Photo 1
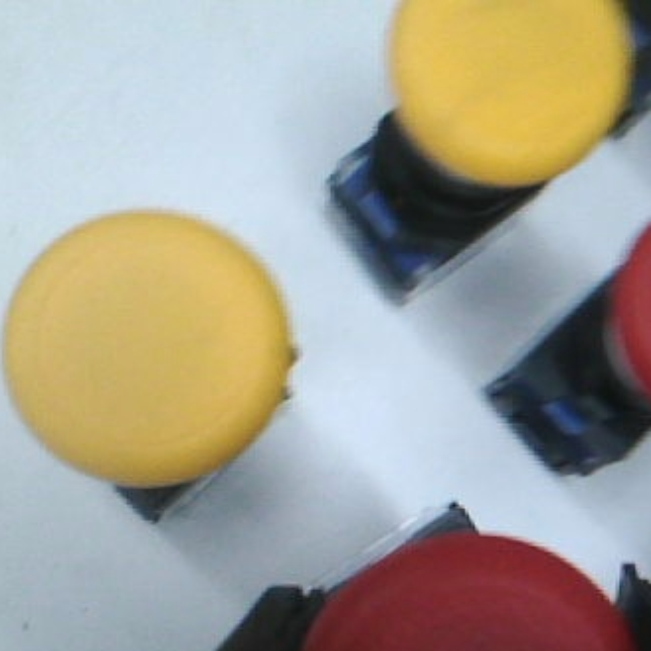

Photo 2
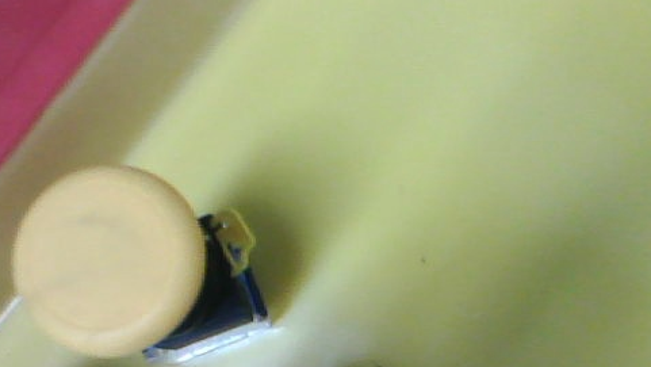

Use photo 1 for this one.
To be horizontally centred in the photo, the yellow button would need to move right.
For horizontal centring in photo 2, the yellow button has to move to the right.
